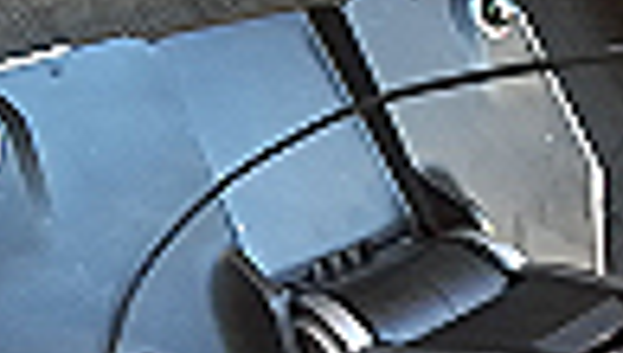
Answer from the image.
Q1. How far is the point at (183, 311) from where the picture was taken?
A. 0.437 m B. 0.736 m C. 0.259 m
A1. A. 0.437 m

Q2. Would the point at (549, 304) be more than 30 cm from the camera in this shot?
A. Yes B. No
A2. A. Yes

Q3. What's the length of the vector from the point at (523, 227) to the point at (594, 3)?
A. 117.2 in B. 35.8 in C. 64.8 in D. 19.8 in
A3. B. 35.8 in

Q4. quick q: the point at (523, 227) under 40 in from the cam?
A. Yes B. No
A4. A. Yes

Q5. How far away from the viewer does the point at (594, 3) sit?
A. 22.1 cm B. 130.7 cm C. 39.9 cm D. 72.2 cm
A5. B. 130.7 cm

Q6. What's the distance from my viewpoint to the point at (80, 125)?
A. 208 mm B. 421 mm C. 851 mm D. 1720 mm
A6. B. 421 mm

